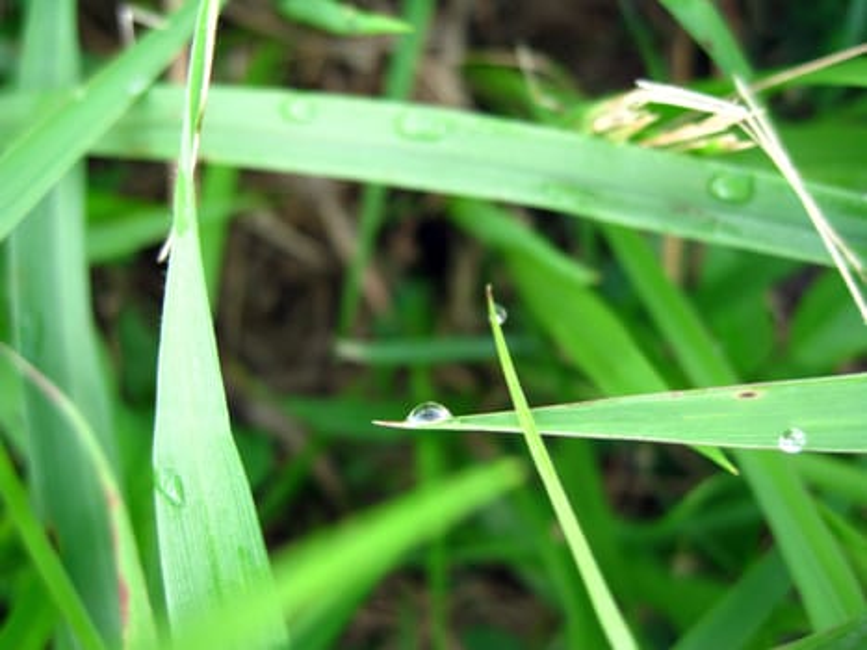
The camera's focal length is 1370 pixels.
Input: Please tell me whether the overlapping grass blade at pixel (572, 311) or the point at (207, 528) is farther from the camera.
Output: the overlapping grass blade at pixel (572, 311)
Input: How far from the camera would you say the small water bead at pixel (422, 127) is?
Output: 0.102 meters
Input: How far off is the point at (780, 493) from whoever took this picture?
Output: 0.097 meters
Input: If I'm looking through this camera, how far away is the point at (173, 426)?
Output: 0.084 meters
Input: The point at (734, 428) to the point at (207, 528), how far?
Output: 0.033 meters
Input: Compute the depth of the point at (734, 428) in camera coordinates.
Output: 0.084 meters
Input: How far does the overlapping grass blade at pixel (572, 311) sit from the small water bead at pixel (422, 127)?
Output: 0.022 meters
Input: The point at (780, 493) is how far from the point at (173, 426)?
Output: 0.043 meters
